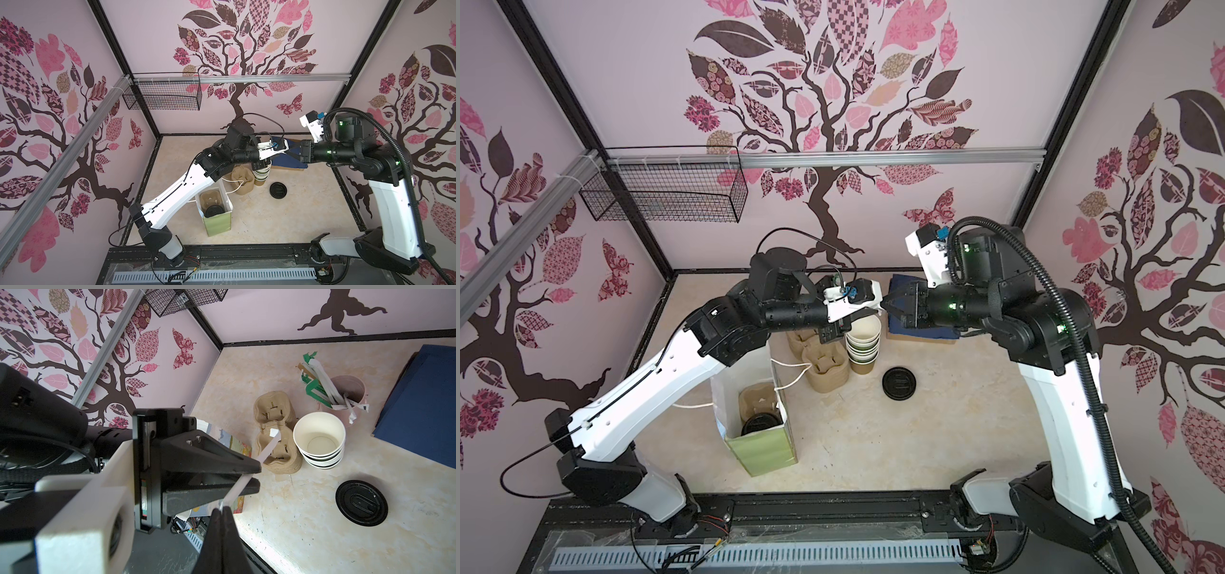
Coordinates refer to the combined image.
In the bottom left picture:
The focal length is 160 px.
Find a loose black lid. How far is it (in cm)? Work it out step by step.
Location: (361, 503)
Edge pixels: (352, 521), (371, 485)
Span in pixels = sqrt((371 - 352)^2 + (521 - 485)^2) = 41 px
Physical span ≈ 8.8 cm
Depth = focal length * physical span / span in pixels = 160 * 8.8 / 41 = 34.3 cm
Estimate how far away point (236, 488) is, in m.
0.116
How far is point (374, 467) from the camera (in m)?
0.396
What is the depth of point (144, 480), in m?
0.132
